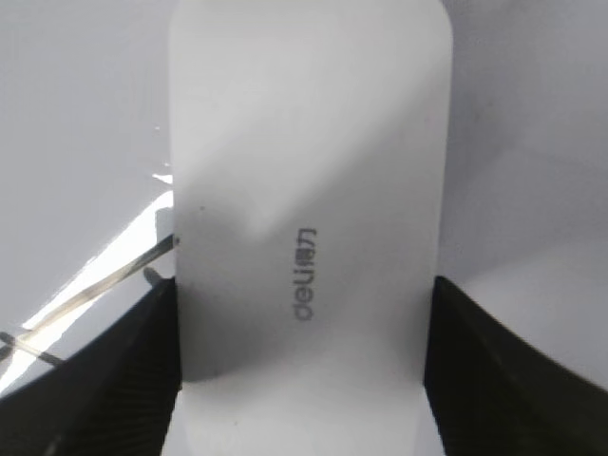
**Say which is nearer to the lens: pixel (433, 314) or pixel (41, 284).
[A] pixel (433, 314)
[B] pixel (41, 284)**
A

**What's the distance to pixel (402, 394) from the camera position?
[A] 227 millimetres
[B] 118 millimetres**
B

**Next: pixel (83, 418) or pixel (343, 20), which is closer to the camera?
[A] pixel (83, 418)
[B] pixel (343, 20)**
A

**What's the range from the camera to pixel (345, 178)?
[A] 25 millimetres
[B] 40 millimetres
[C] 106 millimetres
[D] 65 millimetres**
C

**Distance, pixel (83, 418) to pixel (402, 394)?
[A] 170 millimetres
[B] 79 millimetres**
B

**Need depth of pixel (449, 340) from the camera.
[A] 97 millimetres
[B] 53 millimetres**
A

